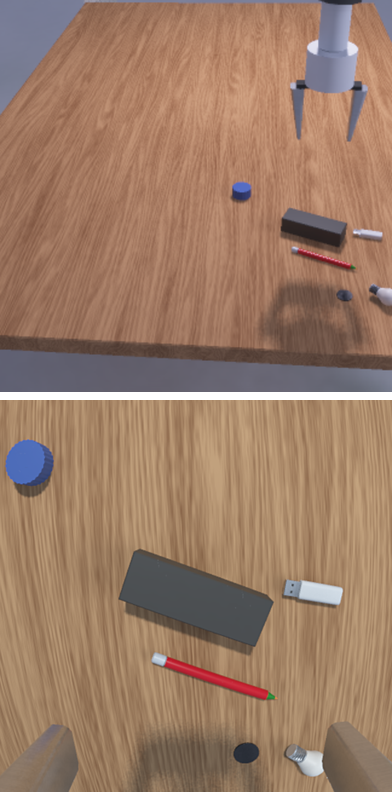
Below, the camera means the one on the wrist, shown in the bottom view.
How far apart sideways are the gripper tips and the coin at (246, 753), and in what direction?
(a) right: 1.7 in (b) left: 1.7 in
(a)
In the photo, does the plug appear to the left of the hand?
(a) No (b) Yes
(a)
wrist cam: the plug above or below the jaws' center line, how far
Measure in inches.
Up: 0.3 in.
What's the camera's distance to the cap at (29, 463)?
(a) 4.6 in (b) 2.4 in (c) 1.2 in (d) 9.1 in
(d)
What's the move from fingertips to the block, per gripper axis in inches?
Left: 0.1 in, up: 0.3 in, forward: 6.3 in.
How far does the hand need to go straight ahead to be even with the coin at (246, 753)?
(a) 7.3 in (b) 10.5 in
(a)
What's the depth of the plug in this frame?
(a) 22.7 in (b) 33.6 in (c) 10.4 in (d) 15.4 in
(c)
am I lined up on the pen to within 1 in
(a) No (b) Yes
(a)
